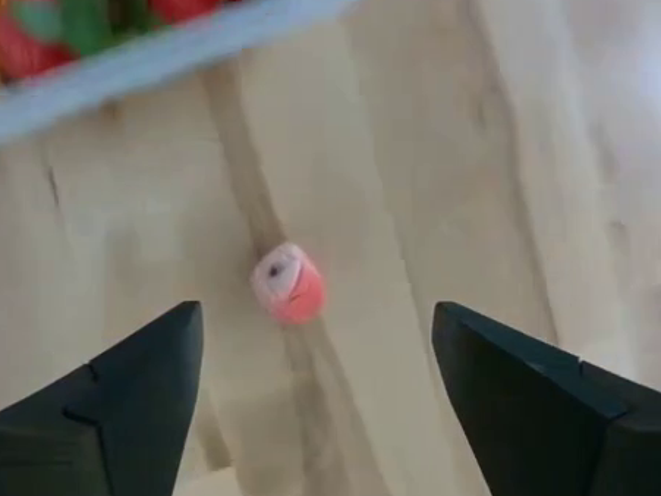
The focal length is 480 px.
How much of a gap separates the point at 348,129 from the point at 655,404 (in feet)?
0.454

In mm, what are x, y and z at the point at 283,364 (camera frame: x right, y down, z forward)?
(-19, 46, 189)

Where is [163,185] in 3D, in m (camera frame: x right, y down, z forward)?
(-0.062, -0.023, 0.172)

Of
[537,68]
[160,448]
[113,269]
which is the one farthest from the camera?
[537,68]

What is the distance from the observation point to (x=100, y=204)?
168 millimetres

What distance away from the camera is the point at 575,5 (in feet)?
0.639

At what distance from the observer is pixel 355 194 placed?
18.7cm

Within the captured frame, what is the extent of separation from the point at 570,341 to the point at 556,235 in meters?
0.046

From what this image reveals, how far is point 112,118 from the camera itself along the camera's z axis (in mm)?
166

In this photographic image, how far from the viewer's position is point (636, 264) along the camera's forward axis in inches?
8.42

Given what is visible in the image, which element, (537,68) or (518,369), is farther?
(537,68)

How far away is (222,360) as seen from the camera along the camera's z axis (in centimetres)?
18.4

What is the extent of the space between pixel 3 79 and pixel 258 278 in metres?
0.107

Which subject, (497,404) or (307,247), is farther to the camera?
(307,247)

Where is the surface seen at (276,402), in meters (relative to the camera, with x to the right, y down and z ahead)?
(-0.022, 0.062, 0.190)

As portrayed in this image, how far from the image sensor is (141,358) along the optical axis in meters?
0.073

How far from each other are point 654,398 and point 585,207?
0.154 meters

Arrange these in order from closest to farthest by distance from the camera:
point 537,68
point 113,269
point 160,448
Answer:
point 160,448 → point 113,269 → point 537,68

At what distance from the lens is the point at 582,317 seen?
212mm

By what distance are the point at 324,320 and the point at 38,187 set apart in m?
0.117

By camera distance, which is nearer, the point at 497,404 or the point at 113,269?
the point at 497,404

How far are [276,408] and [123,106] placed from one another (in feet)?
0.423

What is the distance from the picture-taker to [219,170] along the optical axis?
17.6 centimetres
